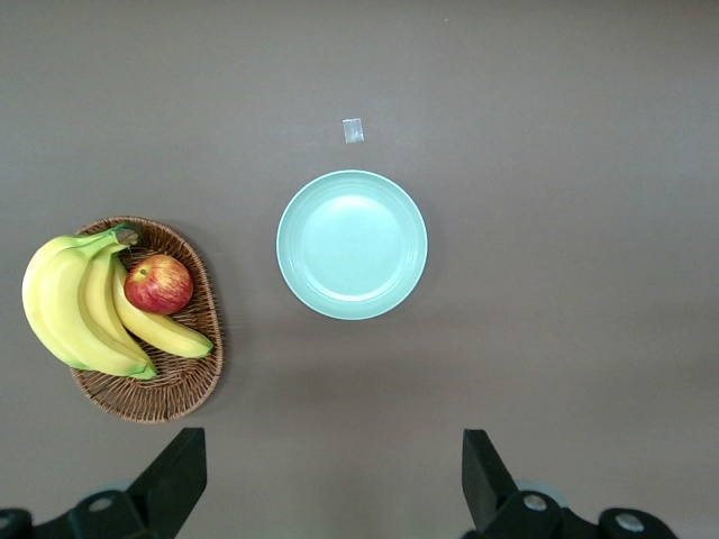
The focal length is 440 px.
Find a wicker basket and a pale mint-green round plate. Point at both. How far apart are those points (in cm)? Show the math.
Wicker basket: at (183, 384), depth ≈ 59.8 cm
Pale mint-green round plate: at (351, 233), depth ≈ 58.9 cm
Gap in the image plane ≈ 31.1 cm
Depth gap = 59.8 - 58.9 = 0.9 cm
Total distance = sqrt(gap in the image plane^2 + depth gap^2) = sqrt(31.1^2 + 0.9^2) = 31.1 cm
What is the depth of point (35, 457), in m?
0.621
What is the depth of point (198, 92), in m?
0.565
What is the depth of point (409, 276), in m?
0.586
